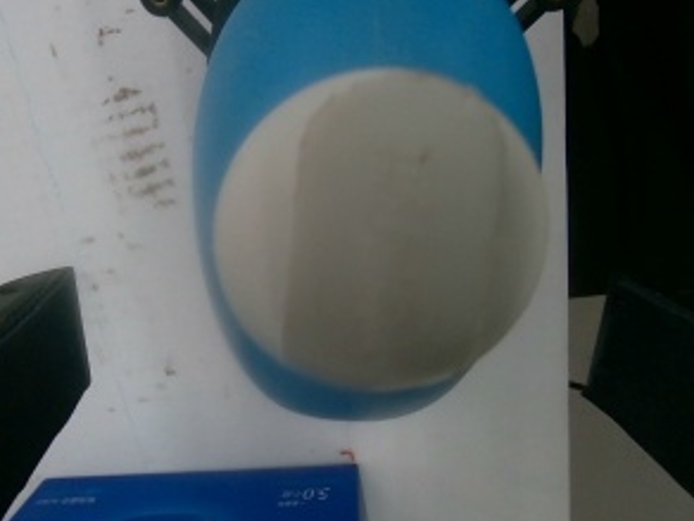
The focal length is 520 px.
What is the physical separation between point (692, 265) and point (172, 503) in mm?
449

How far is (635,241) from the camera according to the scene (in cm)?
45.0

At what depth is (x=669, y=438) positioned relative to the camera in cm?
10.1

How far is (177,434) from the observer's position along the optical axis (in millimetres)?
357

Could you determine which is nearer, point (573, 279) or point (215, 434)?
point (215, 434)

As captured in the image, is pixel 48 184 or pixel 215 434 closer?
pixel 48 184

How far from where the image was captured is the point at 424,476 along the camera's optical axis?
365 millimetres

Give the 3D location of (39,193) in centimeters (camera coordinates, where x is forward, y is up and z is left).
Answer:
(30.4, 4.2, 19.4)

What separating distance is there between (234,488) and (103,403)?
0.365 ft

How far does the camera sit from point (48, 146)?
0.30 meters

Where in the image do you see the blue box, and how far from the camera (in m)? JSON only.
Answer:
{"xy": [186, 512], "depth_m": 0.326}

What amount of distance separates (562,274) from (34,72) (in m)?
0.33

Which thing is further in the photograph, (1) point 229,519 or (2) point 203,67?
(1) point 229,519

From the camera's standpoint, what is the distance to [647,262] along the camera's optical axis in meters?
0.46

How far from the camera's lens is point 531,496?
36.9 cm

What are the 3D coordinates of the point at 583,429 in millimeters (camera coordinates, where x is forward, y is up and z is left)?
(1148, -358, -496)

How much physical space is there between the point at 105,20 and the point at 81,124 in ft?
0.20

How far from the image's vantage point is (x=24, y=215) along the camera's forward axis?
308 mm
